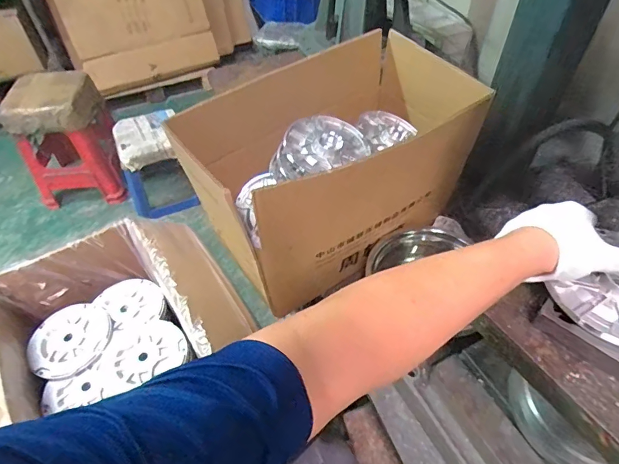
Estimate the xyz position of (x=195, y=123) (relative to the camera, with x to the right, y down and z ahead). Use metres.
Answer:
(-0.193, -0.183, 0.718)

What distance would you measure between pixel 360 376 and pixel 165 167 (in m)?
1.704

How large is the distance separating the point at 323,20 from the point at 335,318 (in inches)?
33.07

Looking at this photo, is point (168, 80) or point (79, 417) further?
point (168, 80)

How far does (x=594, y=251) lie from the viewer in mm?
391

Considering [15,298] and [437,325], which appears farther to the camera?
[15,298]

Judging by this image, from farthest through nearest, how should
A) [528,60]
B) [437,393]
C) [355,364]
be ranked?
[528,60] → [437,393] → [355,364]

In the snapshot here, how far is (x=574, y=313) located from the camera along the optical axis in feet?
1.320

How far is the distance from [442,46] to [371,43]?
886mm

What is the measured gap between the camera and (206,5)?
219.6cm

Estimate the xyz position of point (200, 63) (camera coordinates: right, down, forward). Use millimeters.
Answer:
(-636, -980, 2468)

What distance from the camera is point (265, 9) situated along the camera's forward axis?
230.2 cm

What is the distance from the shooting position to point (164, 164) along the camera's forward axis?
1849mm

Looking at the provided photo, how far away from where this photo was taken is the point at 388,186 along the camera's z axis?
0.673 meters

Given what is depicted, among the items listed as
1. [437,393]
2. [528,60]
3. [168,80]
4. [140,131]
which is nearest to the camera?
[437,393]

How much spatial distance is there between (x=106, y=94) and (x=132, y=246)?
141.8 cm

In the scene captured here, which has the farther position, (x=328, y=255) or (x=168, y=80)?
(x=168, y=80)

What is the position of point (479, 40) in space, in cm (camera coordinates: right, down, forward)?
(58.9, -66.3, 146.8)

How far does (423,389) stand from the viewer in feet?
2.146

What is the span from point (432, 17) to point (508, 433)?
5.028ft

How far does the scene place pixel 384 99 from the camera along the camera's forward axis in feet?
2.877

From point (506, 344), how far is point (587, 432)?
0.308 ft

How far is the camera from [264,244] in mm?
651
